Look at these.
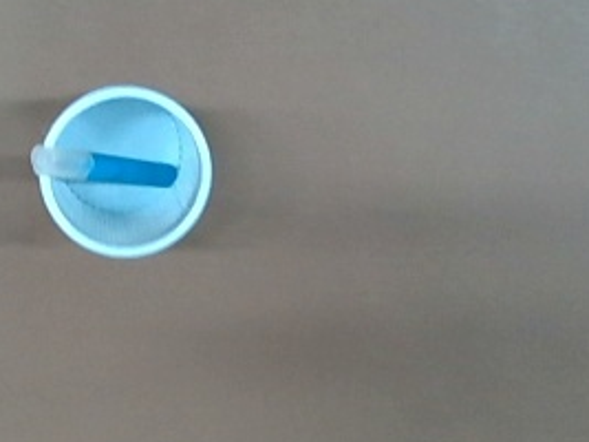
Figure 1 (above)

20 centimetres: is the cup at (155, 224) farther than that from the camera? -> yes
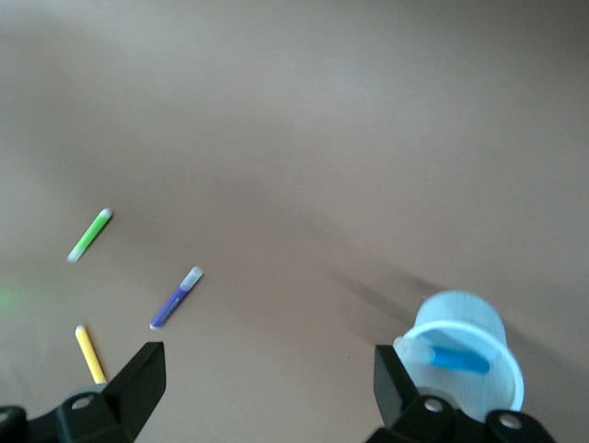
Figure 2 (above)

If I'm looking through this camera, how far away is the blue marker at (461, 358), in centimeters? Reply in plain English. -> The blue marker at (461, 358) is at a depth of 32.6 centimetres.
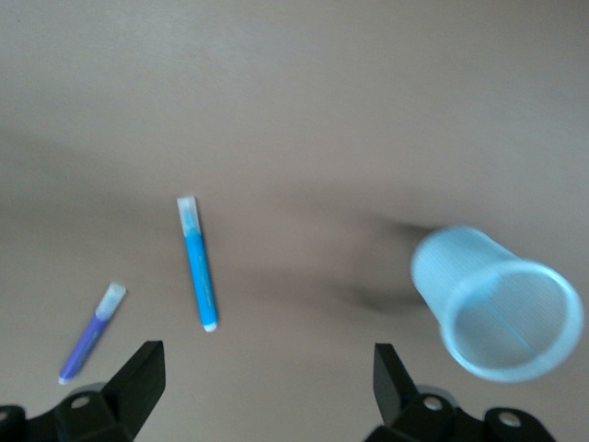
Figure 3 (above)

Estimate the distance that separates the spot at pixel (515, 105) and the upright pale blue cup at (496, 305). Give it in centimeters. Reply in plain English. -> A straight line from the spot at pixel (515, 105) to the upright pale blue cup at (496, 305) would be 17.2 centimetres long.
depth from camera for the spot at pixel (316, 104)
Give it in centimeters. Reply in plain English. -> Relative to the camera, the spot at pixel (316, 104) sits at a depth of 29.9 centimetres.
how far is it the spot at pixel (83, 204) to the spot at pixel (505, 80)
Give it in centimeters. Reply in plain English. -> The segment joining the spot at pixel (83, 204) and the spot at pixel (505, 80) has a length of 38.5 centimetres.
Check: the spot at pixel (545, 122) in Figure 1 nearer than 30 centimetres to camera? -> no
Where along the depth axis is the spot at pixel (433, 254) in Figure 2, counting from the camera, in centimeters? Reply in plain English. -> The image puts the spot at pixel (433, 254) in Figure 2 at a depth of 34.8 centimetres.
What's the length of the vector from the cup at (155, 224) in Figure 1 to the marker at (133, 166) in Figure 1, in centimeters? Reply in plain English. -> The segment joining the cup at (155, 224) in Figure 1 and the marker at (133, 166) in Figure 1 has a length of 3.6 centimetres.
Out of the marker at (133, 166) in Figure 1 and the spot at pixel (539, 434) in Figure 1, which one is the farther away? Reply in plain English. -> Of the two, the marker at (133, 166) in Figure 1 and the spot at pixel (539, 434) in Figure 1, the farther is the spot at pixel (539, 434) in Figure 1.
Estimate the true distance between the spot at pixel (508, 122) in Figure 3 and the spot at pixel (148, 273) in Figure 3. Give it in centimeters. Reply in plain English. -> The spot at pixel (508, 122) in Figure 3 and the spot at pixel (148, 273) in Figure 3 are 35.3 centimetres apart.
